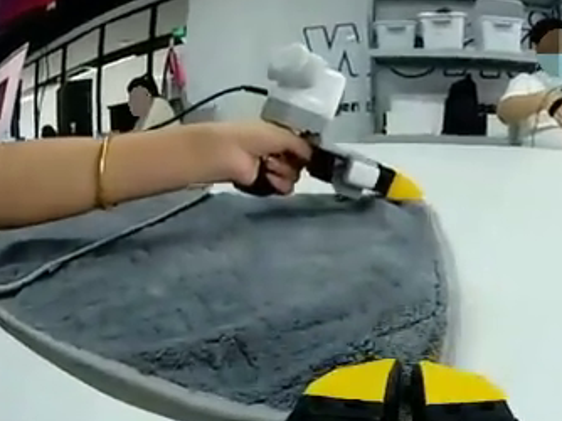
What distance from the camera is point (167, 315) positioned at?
17.9 cm

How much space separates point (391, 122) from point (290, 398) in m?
2.339

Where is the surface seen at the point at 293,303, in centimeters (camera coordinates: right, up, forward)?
(0.5, -4.7, 17.6)

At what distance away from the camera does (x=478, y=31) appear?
177.1cm

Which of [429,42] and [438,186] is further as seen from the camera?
[429,42]

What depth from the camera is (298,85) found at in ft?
0.976

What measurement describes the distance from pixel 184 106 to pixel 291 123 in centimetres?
294.5

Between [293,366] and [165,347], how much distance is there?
5.8 cm

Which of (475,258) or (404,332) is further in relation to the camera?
(475,258)

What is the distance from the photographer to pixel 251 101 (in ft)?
9.426

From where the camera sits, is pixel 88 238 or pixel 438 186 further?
pixel 438 186

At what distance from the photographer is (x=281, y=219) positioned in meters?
0.329

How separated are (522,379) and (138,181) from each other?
0.297m

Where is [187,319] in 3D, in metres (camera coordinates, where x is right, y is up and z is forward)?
(-0.051, -0.054, 0.175)

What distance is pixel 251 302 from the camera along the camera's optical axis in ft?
0.607

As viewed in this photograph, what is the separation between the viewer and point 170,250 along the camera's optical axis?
0.276 meters

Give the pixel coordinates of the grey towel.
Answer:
[231, 293]

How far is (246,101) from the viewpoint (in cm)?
288.0
